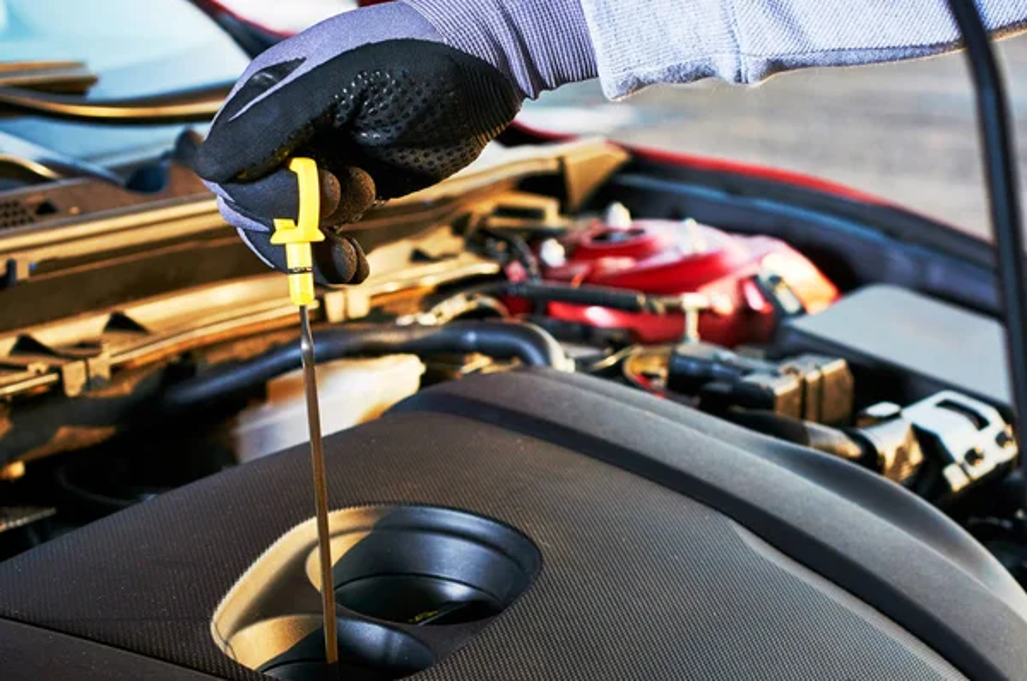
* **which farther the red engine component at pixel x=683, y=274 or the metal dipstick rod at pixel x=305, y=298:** red engine component
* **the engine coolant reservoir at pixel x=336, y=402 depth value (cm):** 109.9
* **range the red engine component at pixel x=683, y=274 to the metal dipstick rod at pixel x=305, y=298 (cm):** 62.8
